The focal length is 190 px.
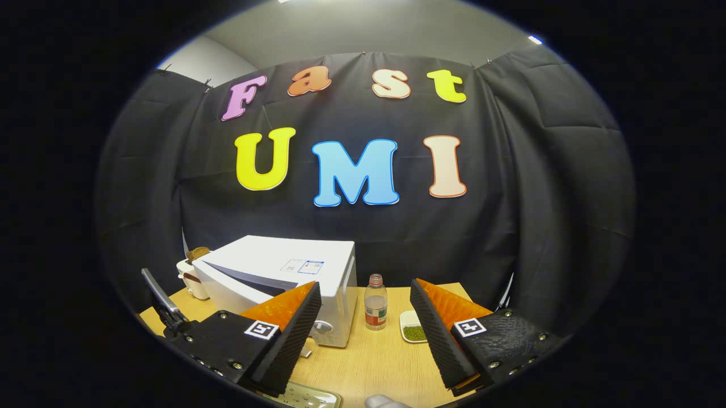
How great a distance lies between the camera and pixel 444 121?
0.658m

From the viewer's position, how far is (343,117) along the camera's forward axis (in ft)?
2.234

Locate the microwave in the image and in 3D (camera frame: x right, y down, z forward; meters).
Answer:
[278, 277], at (-0.175, 0.161, 0.315)

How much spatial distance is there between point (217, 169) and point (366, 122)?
793mm

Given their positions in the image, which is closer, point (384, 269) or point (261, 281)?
point (261, 281)

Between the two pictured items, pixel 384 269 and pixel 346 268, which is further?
pixel 384 269

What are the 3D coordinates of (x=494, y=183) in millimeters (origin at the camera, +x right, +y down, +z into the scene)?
(562, -120, 638)

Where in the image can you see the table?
(368, 351)

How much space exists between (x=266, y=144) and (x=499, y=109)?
1.118 m

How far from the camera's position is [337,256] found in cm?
45.1

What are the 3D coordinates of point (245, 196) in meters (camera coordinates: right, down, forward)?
(-0.554, -0.060, 0.715)

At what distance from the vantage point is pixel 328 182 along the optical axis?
702mm

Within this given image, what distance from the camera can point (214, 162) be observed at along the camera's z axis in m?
0.696

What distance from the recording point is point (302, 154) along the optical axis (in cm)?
69.8

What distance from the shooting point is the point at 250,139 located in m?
0.688

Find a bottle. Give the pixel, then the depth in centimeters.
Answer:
(374, 303), 38.2 centimeters

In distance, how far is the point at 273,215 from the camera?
0.721 meters

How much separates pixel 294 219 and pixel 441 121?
31.14 inches

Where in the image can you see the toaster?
[190, 275]

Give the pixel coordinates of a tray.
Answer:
(305, 397)

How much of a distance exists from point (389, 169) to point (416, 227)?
27.7cm

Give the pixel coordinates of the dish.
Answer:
(413, 329)

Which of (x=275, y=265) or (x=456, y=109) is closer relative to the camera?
(x=275, y=265)
